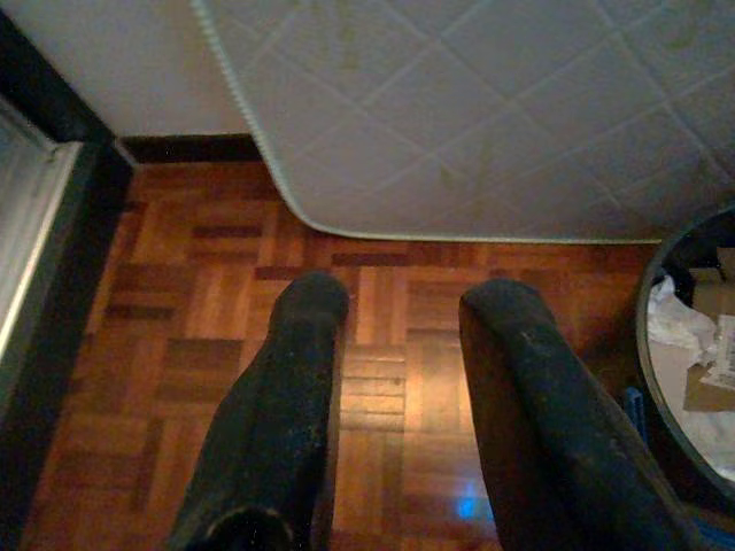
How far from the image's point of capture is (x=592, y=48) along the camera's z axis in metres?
0.403

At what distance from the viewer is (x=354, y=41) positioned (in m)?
0.412

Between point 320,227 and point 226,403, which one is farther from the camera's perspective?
point 320,227

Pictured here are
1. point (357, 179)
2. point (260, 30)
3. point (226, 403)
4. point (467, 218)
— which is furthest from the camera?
point (467, 218)

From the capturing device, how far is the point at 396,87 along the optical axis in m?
0.455

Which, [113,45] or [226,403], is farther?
[113,45]

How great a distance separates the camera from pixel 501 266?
70.1cm

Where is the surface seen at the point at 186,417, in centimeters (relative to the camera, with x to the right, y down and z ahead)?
(-26.3, 20.6, 66.4)

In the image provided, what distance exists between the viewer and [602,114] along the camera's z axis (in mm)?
468

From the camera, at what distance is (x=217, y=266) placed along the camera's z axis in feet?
2.476

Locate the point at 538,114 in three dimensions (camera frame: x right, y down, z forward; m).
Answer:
(0.172, -0.163, 0.475)

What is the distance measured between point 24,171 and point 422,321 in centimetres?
65.8

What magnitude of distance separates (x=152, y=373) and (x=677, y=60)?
0.746 m

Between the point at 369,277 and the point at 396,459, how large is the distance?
26.5 cm

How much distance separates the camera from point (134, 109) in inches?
28.92

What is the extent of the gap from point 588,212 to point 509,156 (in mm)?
173

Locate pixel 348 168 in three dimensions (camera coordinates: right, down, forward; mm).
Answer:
(-27, -131, 577)

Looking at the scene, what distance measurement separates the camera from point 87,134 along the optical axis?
2.472 feet

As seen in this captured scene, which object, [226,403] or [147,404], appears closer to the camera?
[226,403]

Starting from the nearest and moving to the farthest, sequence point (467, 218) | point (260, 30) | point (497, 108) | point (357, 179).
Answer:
point (260, 30) < point (497, 108) < point (357, 179) < point (467, 218)

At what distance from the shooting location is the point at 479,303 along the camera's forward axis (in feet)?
0.289

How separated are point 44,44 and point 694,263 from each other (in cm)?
84.8

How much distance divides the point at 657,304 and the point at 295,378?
564 millimetres
